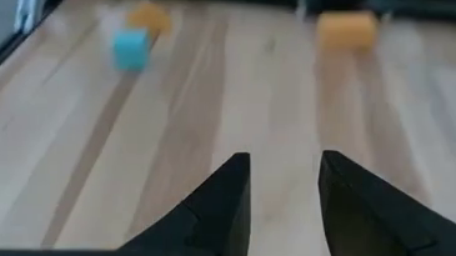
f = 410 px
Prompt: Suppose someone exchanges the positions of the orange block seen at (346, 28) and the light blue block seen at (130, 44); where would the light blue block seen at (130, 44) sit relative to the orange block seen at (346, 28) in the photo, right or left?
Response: Right

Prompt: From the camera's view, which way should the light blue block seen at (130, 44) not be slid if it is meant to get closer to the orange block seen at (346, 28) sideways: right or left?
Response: Left

